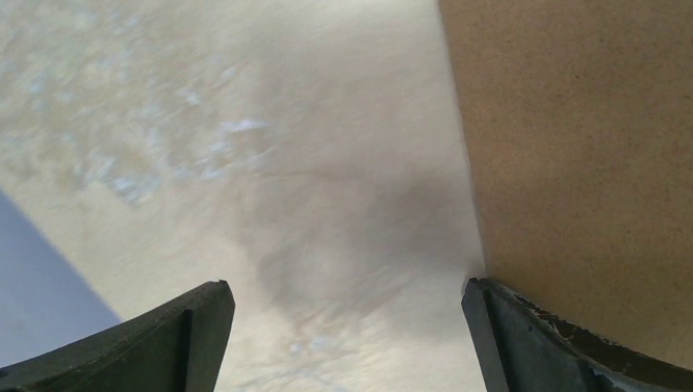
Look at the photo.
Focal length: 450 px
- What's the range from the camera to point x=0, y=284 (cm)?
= 21.4
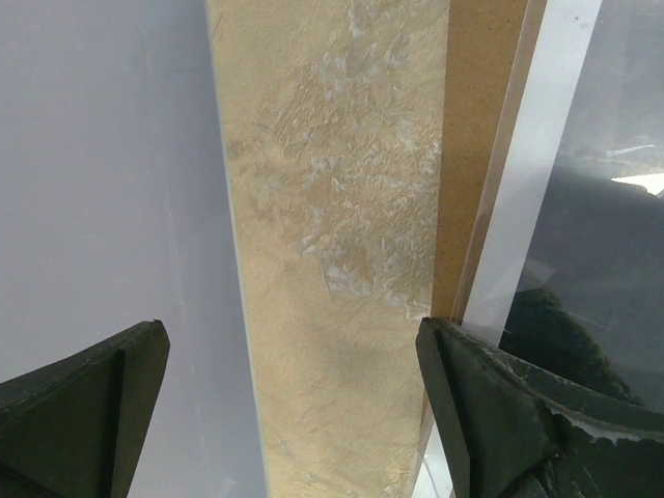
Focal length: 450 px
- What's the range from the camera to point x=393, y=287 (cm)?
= 16.1
